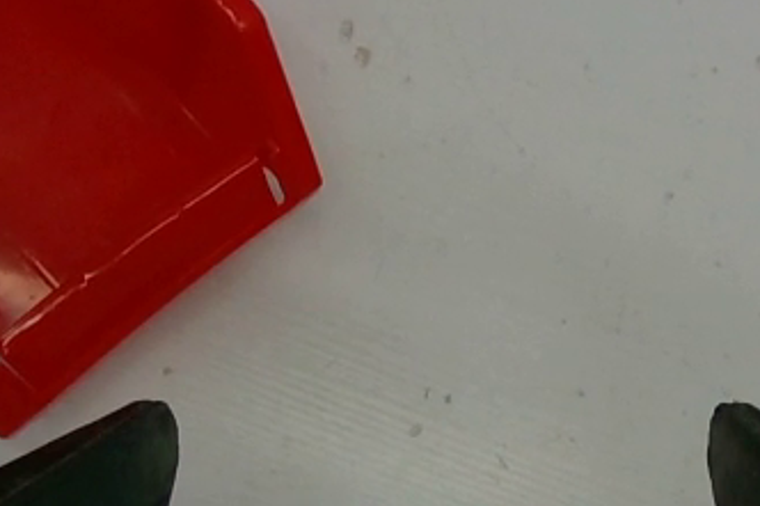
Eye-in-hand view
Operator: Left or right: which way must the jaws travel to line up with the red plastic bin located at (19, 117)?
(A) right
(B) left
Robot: (B) left
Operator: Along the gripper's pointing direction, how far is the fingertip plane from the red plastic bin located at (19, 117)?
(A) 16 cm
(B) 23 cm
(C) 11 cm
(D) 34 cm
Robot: (A) 16 cm
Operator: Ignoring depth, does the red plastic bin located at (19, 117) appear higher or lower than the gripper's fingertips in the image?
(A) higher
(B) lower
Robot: (A) higher
